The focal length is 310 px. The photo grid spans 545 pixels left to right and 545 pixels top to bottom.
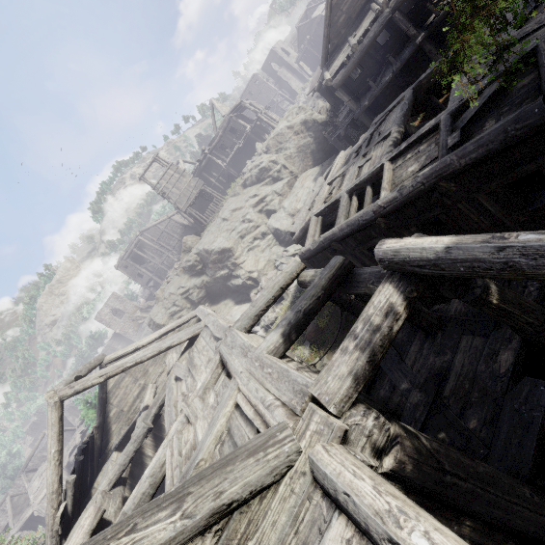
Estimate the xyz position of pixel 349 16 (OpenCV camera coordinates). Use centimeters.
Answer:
(473, -1579, 1849)

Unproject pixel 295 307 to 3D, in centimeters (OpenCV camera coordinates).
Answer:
(41, 62, 566)

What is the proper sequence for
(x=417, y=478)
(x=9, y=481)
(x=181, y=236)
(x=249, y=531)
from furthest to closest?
(x=9, y=481)
(x=181, y=236)
(x=417, y=478)
(x=249, y=531)

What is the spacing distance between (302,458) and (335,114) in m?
26.5

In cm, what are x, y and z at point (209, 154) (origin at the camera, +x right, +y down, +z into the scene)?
(-797, -1486, 3809)

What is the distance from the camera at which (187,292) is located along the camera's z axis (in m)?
25.5

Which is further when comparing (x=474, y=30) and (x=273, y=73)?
(x=273, y=73)

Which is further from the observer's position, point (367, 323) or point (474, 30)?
point (474, 30)

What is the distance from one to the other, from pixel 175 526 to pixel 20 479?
196ft

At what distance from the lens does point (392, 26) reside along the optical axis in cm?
1804

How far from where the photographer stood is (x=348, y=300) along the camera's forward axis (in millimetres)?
8330

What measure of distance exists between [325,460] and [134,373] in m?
14.8

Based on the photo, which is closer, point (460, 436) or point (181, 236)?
point (460, 436)

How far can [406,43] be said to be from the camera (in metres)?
17.8

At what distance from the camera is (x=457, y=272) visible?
117 inches

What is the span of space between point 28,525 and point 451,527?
152 ft

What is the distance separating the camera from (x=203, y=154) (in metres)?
37.4

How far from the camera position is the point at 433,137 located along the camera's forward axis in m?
8.66

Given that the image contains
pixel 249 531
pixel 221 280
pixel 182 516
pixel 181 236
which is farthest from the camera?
pixel 181 236

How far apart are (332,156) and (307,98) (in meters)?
27.7

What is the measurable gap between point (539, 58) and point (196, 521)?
9.60 meters

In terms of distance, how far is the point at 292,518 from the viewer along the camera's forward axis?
9.37 feet

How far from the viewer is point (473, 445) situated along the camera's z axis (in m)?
4.73
